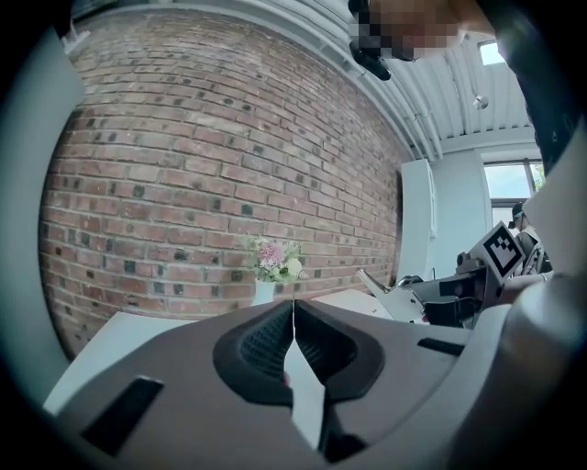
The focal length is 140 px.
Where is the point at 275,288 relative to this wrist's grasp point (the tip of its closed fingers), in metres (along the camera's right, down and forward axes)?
(-0.077, 0.179, 0.435)

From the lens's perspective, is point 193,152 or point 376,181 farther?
point 376,181

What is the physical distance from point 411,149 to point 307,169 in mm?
2277

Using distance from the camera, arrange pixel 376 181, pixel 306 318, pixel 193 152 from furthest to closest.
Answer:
pixel 376 181
pixel 193 152
pixel 306 318

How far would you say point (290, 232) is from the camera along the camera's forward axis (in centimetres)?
57.2

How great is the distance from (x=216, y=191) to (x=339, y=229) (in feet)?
1.989

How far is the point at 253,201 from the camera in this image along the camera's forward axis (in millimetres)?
489

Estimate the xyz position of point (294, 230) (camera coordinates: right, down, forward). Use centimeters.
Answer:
(1.1, -0.6, 58.4)

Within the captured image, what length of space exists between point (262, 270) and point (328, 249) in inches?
16.75

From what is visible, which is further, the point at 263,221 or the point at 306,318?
the point at 263,221

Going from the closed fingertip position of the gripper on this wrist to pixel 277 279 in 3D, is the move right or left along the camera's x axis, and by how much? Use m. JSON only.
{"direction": "left", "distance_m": 0.047}

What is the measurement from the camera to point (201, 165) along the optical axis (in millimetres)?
390

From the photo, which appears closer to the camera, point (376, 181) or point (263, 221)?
point (263, 221)

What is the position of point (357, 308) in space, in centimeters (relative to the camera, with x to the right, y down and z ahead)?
(27.6, 32.7, 51.8)

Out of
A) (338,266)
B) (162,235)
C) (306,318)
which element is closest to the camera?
(306,318)

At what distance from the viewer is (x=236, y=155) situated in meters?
0.447

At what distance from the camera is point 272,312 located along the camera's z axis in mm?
81

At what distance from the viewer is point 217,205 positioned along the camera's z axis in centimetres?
42.8

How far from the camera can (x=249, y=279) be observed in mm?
489

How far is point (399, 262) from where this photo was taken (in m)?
1.096

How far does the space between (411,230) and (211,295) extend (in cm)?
150.9

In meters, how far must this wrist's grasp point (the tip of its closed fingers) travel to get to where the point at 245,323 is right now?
0.056

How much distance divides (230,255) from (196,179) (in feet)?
0.921

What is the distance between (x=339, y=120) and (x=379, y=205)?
67.2 centimetres

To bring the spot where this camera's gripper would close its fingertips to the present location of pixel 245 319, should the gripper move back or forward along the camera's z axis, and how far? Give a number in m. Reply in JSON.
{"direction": "back", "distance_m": 0.041}

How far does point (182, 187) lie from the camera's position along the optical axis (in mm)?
367

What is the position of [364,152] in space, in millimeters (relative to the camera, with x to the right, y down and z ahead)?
(524, -577, 865)
